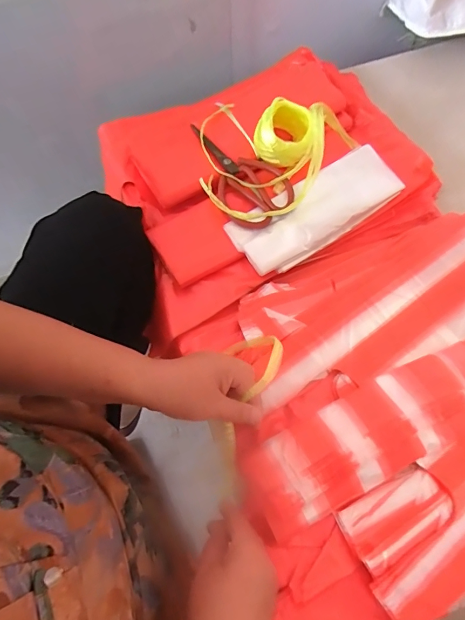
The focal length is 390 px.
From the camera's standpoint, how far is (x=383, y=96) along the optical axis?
0.774m

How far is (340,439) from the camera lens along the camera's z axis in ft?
1.359

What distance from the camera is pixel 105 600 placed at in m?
0.291

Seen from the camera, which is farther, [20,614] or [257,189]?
[257,189]

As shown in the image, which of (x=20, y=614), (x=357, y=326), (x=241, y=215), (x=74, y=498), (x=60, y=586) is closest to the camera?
(x=20, y=614)

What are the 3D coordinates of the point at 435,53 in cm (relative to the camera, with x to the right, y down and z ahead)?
(39.5, -49.9, 75.7)

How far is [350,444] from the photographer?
0.412m

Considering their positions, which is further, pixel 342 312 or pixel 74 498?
pixel 342 312

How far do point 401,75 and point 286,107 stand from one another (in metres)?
0.379

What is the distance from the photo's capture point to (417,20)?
27.79 inches

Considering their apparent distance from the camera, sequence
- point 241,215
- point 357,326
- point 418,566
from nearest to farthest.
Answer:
point 418,566 < point 357,326 < point 241,215

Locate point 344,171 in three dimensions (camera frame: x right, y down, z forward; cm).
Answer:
(16.7, -20.5, 57.8)

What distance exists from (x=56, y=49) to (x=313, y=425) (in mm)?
726

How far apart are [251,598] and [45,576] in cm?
18.1

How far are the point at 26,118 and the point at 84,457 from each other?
710mm

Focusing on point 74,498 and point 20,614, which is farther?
point 74,498

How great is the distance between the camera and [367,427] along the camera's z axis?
0.420m

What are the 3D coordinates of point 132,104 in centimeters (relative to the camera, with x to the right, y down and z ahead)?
(-20.4, -42.1, 79.9)

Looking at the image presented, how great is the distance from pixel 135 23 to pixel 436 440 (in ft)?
2.586

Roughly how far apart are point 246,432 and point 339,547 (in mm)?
152

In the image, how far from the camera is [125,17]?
65.3 cm

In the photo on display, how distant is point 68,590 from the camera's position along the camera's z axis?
0.793ft

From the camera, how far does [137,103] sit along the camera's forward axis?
0.798 meters
